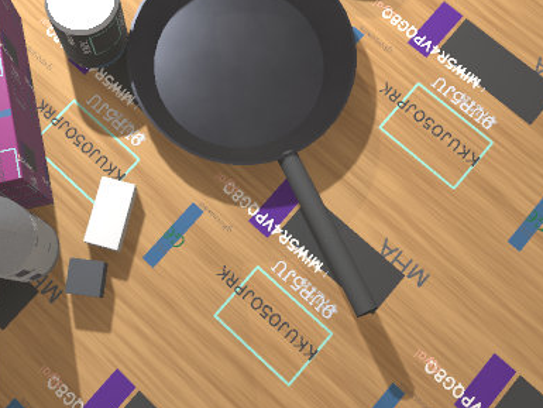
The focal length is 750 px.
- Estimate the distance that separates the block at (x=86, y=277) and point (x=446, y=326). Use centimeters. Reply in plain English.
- Around 36.3 centimetres.
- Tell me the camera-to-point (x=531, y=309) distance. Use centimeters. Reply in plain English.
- 81.3 centimetres or so.
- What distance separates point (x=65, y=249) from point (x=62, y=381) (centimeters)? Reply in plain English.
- roughly 13.2 centimetres
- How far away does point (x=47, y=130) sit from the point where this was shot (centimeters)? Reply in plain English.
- Maybe 78.6 centimetres.
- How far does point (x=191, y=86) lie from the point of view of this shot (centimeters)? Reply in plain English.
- About 80.6 centimetres.
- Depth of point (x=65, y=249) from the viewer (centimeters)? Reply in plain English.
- The camera is 77.1 centimetres from point (x=65, y=249).
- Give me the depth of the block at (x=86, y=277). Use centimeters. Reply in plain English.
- Approximately 73.6 centimetres.
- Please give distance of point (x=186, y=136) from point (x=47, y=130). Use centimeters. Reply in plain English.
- Best guess: 15.3 centimetres.
